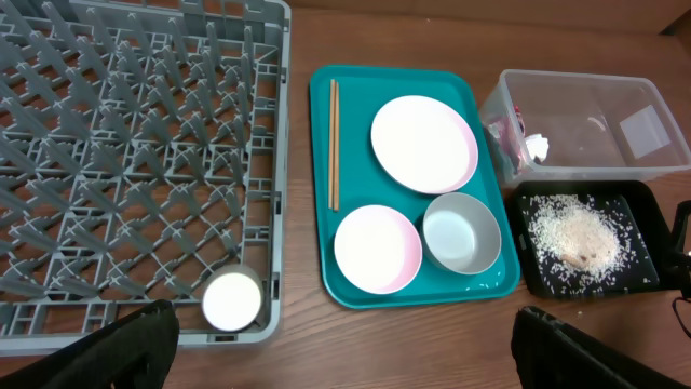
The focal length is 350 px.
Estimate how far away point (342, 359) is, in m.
0.45
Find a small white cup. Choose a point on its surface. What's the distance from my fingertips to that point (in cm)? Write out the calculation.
Where the fingertips would meet: pixel (343, 319), depth ≈ 9.5 cm
Small white cup: pixel (233, 300), depth ≈ 34.7 cm
Ahead = object depth - fingertip depth = 34.7 - 9.5 = 25.2 cm
Right of the fingertips ≈ -11.1 cm
Down from the fingertips ≈ 7.1 cm
Total distance = √(ahead² + right² + down²) = √(25.2² + (-11.1)² + 7.1²) = 28.4 cm
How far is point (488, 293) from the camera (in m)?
0.52
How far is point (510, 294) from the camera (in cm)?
53.1
